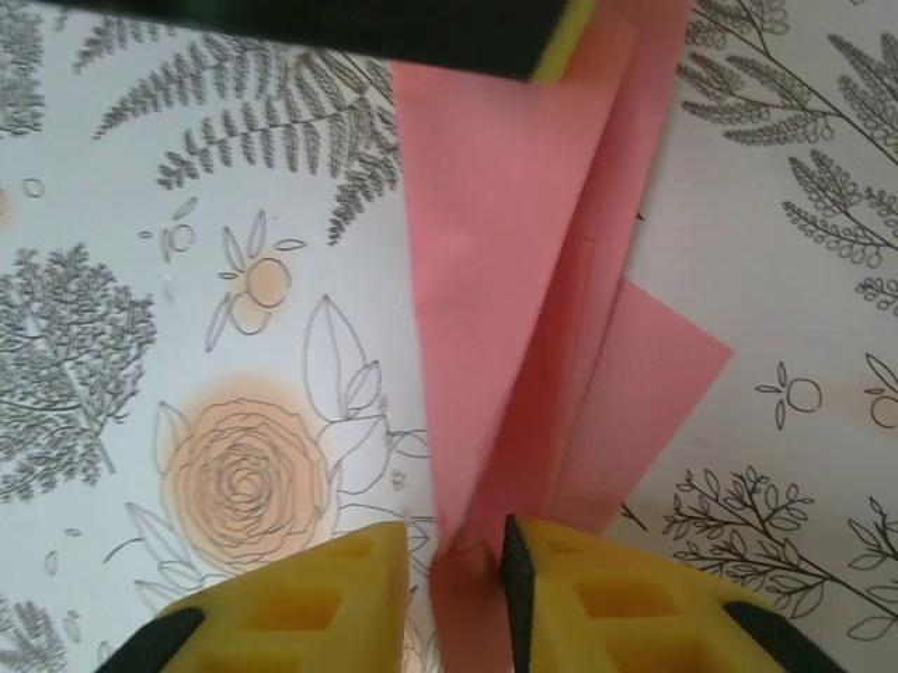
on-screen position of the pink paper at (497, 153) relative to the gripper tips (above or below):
above
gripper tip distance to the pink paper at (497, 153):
7.1cm
